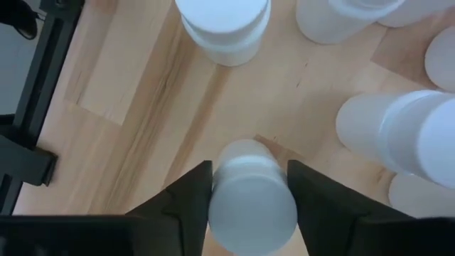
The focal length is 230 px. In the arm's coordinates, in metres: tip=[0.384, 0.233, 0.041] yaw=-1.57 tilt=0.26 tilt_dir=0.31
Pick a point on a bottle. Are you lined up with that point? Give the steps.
Bottle: pixel (330, 18)
Where the gripper would land: (251, 168)
Offset right in the image: about 0.037 m
Offset up in the image: about 0.071 m
Image right, in the arm's axes = (cos(yaw), sin(yaw)) = (cos(-1.57), sin(-1.57)) = (0.001, -1.000)
Image up, in the arm's axes = (-sin(yaw), cos(yaw)) = (1.000, 0.001)
Move = offset right * image right + offset up * image up = 0.037 * (0.001, -1.000) + 0.071 * (1.000, 0.001) = (0.071, -0.037) m
Target = tip + move = (0.384, 0.233) + (0.071, -0.037) = (0.455, 0.196) m
Length of the move = sqrt(0.071^2 + (-0.037)^2) = 0.080 m
Lined up (within 0.02 m)? 0.080 >= 0.02, so no
